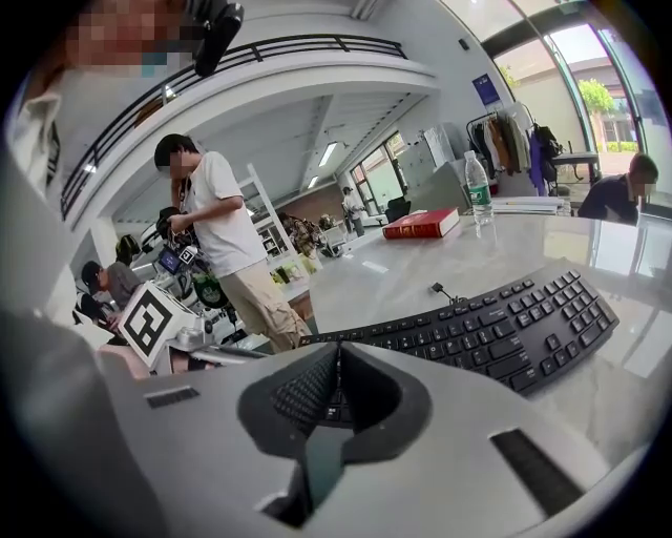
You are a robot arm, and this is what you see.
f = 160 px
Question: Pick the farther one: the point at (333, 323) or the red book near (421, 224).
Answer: the red book near (421, 224)

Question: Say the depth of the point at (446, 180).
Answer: 7.1 ft

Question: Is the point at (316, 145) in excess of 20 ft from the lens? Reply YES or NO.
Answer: NO

